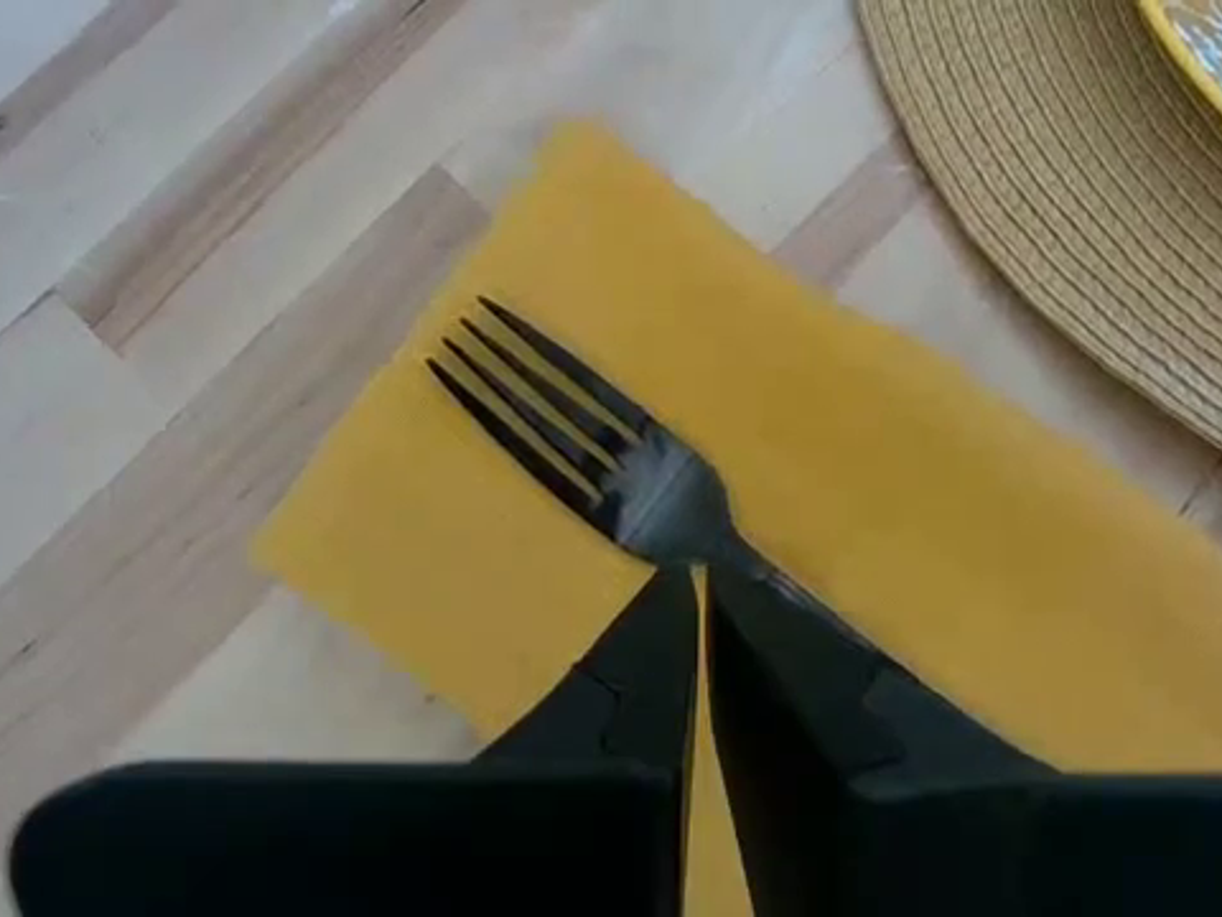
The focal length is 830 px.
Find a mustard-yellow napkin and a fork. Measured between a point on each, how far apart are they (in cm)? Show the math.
Mustard-yellow napkin: at (1065, 610), depth ~ 16.8 cm
Fork: at (647, 495), depth ~ 17.0 cm
Offset across the image ~ 8.9 cm
Depth offset = 17.0 - 16.8 = 0.2 cm
Total distance = sqrt(offset across the image**2 + depth offset**2) = sqrt(8.9**2 + 0.2**2) = 8.9 cm
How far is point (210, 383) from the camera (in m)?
0.178
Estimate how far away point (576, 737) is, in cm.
6.2
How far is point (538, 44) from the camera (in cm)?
18.8
